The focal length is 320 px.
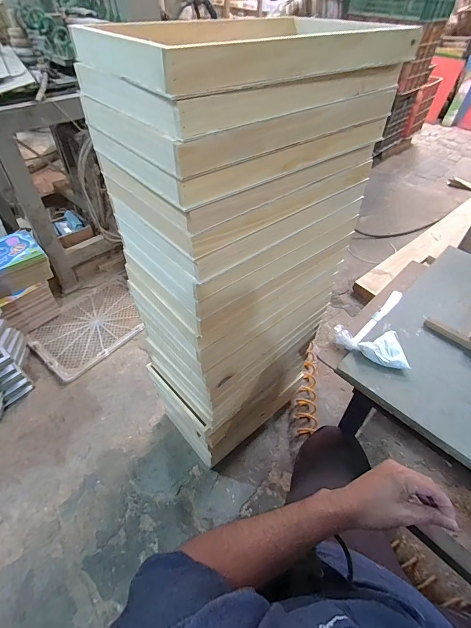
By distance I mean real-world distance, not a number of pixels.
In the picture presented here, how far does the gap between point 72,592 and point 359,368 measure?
852 millimetres

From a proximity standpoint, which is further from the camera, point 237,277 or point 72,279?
point 72,279

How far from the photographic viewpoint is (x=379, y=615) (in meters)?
0.345

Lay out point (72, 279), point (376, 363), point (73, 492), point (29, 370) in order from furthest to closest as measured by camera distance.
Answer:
point (72, 279) → point (29, 370) → point (73, 492) → point (376, 363)

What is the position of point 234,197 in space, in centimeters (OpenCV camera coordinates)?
(-0.1, -14.3, 39.4)

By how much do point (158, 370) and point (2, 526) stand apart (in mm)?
594

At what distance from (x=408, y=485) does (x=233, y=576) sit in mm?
227

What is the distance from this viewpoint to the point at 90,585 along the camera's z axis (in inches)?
30.31

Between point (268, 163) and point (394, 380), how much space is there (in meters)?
0.487

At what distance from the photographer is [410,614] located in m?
0.379

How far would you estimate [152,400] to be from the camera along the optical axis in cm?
111.8

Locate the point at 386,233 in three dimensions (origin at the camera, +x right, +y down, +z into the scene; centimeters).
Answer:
(86.0, -45.7, 181.9)

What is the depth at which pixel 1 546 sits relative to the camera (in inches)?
32.13

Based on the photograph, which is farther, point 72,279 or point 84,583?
point 72,279

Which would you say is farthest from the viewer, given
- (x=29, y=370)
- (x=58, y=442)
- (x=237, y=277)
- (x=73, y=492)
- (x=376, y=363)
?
(x=29, y=370)

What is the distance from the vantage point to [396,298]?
0.789 meters

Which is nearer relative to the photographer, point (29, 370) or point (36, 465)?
point (36, 465)

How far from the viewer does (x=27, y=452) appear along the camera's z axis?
979mm

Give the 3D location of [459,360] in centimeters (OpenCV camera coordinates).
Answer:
(47.1, 9.8, 67.2)

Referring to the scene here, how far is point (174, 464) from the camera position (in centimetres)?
96.0

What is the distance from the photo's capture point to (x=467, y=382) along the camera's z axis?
2.070 ft

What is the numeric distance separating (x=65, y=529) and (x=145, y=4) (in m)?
2.027

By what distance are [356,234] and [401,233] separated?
0.254 m
